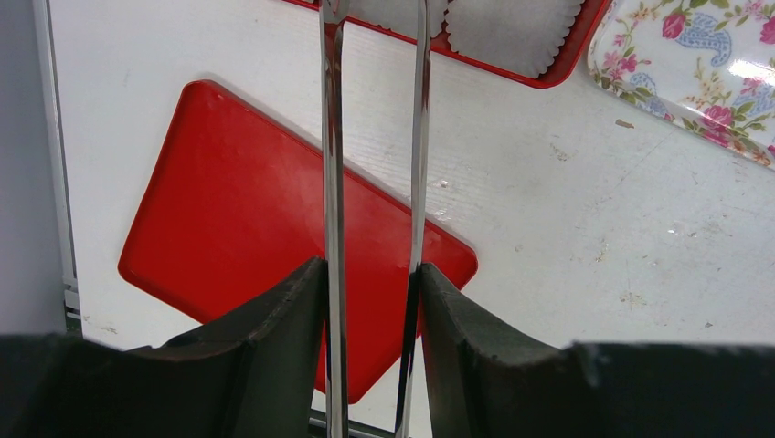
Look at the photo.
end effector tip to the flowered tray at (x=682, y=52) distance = 23.4 centimetres.
